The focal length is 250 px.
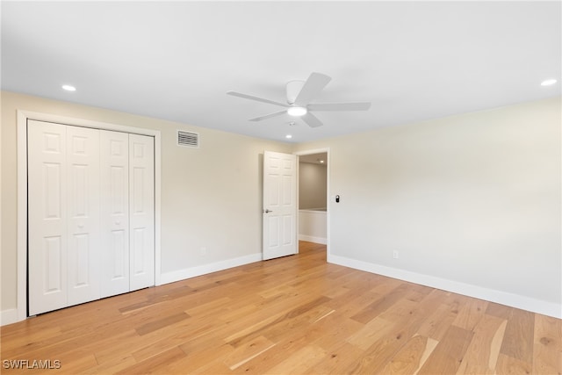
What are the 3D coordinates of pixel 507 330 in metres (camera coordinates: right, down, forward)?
(2.21, 1.39, 2.46)

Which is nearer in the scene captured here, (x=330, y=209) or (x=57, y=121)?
(x=57, y=121)

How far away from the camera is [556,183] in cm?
274

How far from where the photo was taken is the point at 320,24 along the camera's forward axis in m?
1.54

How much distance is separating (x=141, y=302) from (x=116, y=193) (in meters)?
1.41

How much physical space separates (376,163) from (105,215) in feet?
13.2

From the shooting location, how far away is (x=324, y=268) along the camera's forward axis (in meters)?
4.43

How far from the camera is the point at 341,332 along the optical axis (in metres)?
2.43

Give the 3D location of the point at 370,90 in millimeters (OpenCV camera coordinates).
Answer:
(896, -980, 2543)

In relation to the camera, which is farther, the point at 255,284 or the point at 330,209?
the point at 330,209

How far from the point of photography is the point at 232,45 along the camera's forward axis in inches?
69.6

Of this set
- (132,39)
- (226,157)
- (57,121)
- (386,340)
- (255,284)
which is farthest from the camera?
(226,157)

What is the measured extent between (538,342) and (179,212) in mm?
4295

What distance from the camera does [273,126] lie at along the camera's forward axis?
13.0 ft

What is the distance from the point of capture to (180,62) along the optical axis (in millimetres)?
2016

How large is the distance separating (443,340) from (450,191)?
1946 millimetres

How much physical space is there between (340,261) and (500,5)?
4.02 m

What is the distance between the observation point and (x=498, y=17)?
148cm

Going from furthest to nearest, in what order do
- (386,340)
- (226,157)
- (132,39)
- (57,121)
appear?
(226,157), (57,121), (386,340), (132,39)

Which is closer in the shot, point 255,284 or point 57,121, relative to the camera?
point 57,121

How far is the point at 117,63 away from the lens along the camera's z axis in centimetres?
203

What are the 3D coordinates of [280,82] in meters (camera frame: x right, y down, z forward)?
(0.00, -0.97, 2.33)

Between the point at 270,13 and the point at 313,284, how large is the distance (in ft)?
10.9
